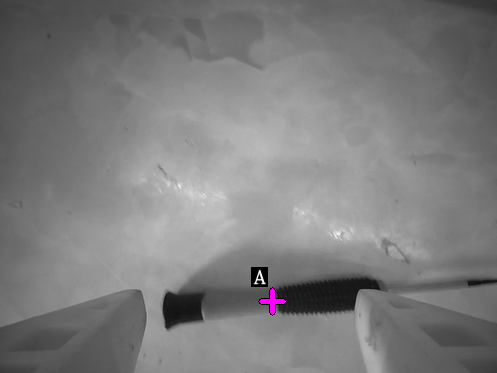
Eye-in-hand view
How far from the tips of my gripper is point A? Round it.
5 centimetres
